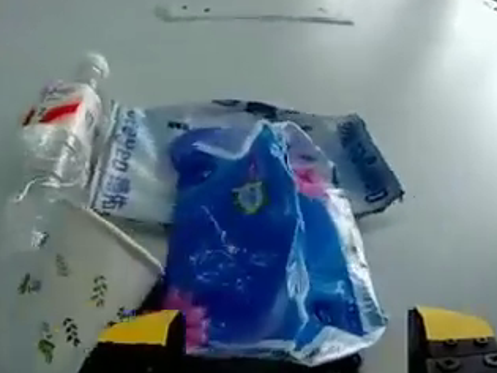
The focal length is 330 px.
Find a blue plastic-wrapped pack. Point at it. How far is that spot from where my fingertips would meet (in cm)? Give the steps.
Where the fingertips would meet: at (290, 295), depth ≈ 12.4 cm
Blue plastic-wrapped pack: at (267, 269), depth ≈ 15.3 cm
Forward = object depth − fingertip depth = 15.3 − 12.4 = 2.9 cm
Right of the fingertips ≈ -1.1 cm
Down from the fingertips ≈ -0.2 cm
Total distance = √(forward² + right² + down²) = √(2.9² + (-1.1)² + (-0.2)²) = 3.1 cm
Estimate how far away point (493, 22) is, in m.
0.878
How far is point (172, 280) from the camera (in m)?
0.152
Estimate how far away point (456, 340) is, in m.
0.081
